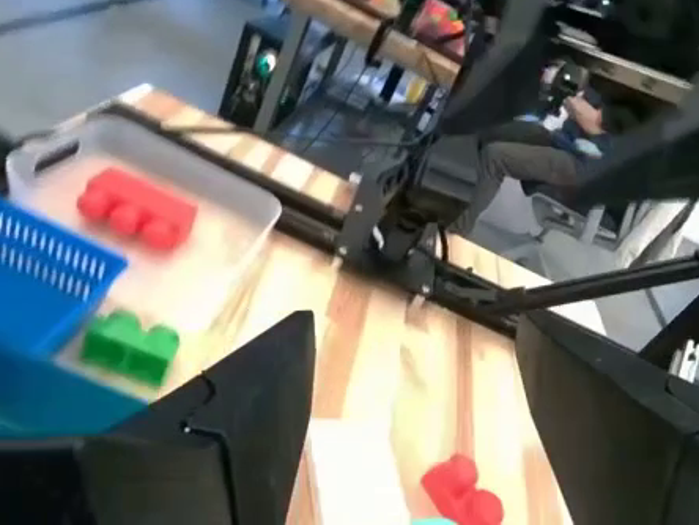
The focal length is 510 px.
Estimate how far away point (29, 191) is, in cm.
41.8
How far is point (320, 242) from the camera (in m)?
0.608
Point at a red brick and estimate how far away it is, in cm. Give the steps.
Pixel: (136, 208)
Edge pixels: (86, 188), (189, 234)
Apparent size = √((189 - 86)² + (234 - 188)²) = 113 px
Physical size ≈ 10.3 cm
Depth = focal length × physical size / apparent size = 510 × 10.3 / 113 = 46.5 cm
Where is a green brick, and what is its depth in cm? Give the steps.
Pixel: (129, 344)
Edge pixels: (86, 330), (172, 361)
Apparent size = √((172 - 86)² + (361 - 330)²) = 91 px
Physical size ≈ 6.4 cm
Depth = focal length × physical size / apparent size = 510 × 6.4 / 91 = 35.9 cm
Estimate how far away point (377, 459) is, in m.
0.402
